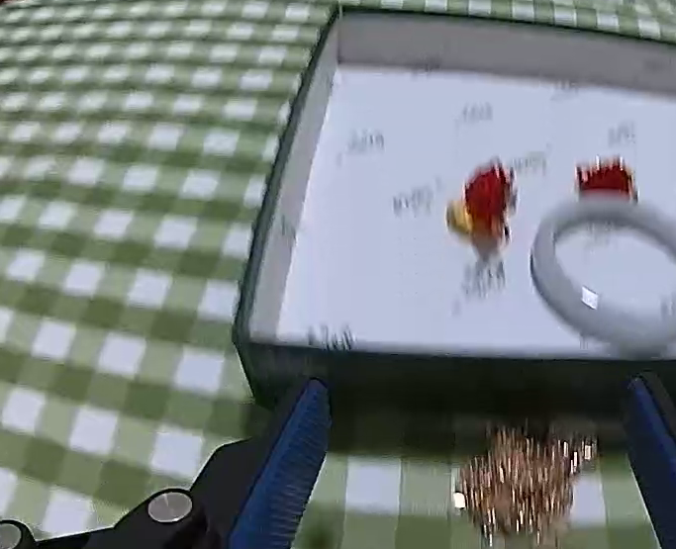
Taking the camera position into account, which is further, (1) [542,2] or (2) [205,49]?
(1) [542,2]

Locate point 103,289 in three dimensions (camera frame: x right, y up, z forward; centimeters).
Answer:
(-8.7, -0.6, 21.2)

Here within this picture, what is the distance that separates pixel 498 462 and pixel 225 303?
0.10 m

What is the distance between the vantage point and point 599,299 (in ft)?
0.65

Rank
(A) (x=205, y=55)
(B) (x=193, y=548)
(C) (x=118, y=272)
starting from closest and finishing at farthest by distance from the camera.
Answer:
(B) (x=193, y=548) → (C) (x=118, y=272) → (A) (x=205, y=55)

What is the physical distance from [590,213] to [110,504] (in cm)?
20.0

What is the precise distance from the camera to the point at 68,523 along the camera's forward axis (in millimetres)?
153

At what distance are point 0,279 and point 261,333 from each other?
0.396 feet

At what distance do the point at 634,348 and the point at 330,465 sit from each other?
4.18 inches

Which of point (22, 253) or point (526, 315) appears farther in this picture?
point (22, 253)

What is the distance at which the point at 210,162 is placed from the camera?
0.26 meters

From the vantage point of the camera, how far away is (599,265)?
0.21 meters

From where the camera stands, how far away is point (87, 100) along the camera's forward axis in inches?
11.87

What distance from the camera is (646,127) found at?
0.27 m

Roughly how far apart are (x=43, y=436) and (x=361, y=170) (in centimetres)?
16.1

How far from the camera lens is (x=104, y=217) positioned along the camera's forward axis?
23.8cm

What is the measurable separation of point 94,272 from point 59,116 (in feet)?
0.41

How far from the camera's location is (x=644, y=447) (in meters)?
0.09

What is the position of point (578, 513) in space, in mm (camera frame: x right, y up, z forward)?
(63, -68, 151)

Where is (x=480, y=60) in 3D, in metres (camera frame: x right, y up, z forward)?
(0.072, 0.112, 0.301)

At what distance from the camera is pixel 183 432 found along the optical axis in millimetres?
174

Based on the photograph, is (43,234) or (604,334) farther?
(43,234)

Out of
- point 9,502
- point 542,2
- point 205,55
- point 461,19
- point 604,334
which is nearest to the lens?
point 9,502
